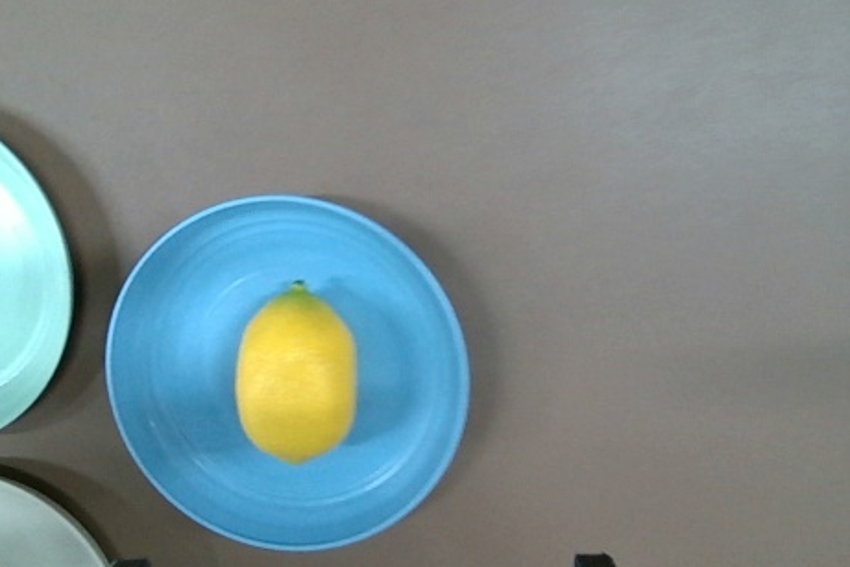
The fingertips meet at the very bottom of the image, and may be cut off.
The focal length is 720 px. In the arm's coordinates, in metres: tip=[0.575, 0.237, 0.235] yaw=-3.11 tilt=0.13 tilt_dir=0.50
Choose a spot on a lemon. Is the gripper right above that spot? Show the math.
Lemon: at (294, 362)
Going straight down, the gripper lands at: (436, 343)
Error right in the image ≈ -0.063 m
Error up in the image ≈ 0.003 m
Image right, in the arm's axes = (cos(yaw), sin(yaw)) = (cos(-3.11), sin(-3.11)) = (-1.000, -0.032)
Image up, in the arm's axes = (-sin(yaw), cos(yaw)) = (0.032, -1.000)
Move = error right * image right + error up * image up = -0.063 * (-1.000, -0.032) + 0.003 * (0.032, -1.000) = (0.063, -0.001) m
Target = tip + move = (0.575, 0.237) + (0.063, -0.001) = (0.638, 0.236) m
Length of the move = sqrt(0.063^2 + (-0.001)^2) = 0.063 m
Lined up (within 0.02 m)? 0.063 >= 0.02, so no
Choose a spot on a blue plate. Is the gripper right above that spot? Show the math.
Blue plate: at (189, 301)
Going straight down, the gripper lands at: (436, 343)
Error right in the image ≈ -0.134 m
Error up in the image ≈ 0.024 m
Image right, in the arm's axes = (cos(yaw), sin(yaw)) = (cos(-3.11), sin(-3.11)) = (-1.000, -0.032)
Image up, in the arm's axes = (-sin(yaw), cos(yaw)) = (0.032, -1.000)
Move = error right * image right + error up * image up = -0.134 * (-1.000, -0.032) + 0.024 * (0.032, -1.000) = (0.135, -0.020) m
Target = tip + move = (0.575, 0.237) + (0.135, -0.020) = (0.710, 0.217) m
Length of the move = sqrt(0.135^2 + (-0.020)^2) = 0.136 m
Lined up (within 0.02 m)? 0.136 >= 0.02, so no
